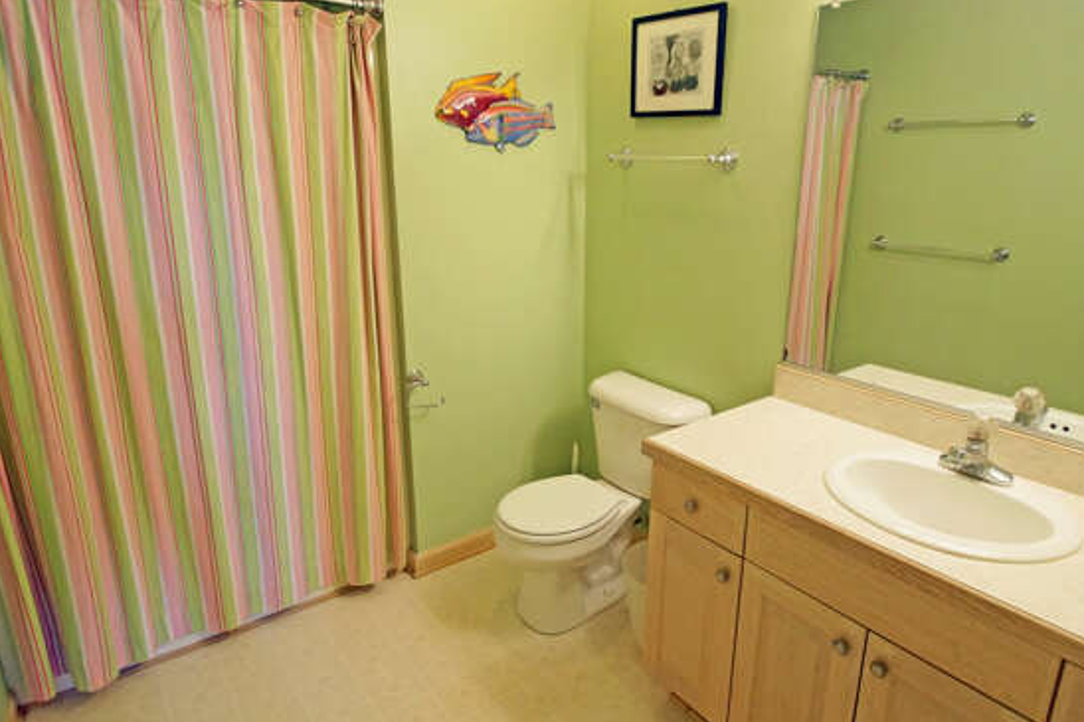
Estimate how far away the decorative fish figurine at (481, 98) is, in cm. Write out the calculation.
Endpoints: (440, 122), (515, 74)
True size ≈ 29.3 cm
Size in the image = √((515 − 440)² + (122 − 74)²) = 89 px
Focal length ≈ 630 px
Depth = focal length × true size / size in the image = 630 × 29.3 / 89 = 207.4 cm
